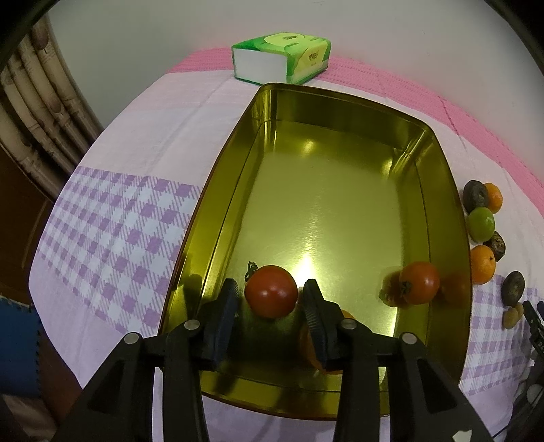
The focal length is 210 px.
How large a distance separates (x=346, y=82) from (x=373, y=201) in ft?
0.771

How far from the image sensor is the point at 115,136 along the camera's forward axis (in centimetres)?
21.4

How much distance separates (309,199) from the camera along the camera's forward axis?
6.46 inches

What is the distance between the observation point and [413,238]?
0.491 feet

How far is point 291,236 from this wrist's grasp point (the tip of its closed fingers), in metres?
0.040

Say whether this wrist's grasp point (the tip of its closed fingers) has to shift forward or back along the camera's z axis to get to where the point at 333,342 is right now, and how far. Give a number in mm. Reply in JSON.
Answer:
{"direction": "back", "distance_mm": 64}

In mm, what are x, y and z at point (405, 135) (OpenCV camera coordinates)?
(140, -99, 170)

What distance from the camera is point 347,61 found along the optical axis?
0.987 feet

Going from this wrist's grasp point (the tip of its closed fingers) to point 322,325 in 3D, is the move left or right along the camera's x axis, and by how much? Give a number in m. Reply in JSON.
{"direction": "right", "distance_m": 0.020}

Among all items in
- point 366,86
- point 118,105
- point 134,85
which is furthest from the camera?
point 118,105

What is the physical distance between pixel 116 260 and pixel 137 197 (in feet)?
0.205

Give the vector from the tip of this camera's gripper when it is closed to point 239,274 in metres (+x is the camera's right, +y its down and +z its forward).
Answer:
(-0.021, -0.005, 0.011)

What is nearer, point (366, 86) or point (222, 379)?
point (222, 379)

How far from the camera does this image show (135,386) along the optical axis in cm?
4.0

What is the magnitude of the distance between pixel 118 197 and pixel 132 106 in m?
0.202

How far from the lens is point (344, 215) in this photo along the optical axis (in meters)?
0.159

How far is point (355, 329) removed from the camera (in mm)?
69

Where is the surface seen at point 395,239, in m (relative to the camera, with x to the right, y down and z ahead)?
(0.102, 0.008, 0.150)

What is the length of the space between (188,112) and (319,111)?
0.160 meters

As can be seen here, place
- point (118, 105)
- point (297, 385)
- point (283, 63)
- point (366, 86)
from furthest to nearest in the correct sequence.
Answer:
1. point (118, 105)
2. point (366, 86)
3. point (283, 63)
4. point (297, 385)

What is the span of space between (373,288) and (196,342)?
0.401 feet

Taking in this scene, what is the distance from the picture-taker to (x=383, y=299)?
13.1cm

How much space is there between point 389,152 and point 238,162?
0.158m

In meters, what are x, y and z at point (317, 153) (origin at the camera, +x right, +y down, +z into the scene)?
(0.043, -0.073, 0.184)

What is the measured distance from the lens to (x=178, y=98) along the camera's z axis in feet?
0.784

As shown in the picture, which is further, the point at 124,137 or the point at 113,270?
the point at 124,137

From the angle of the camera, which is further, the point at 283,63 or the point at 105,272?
the point at 283,63
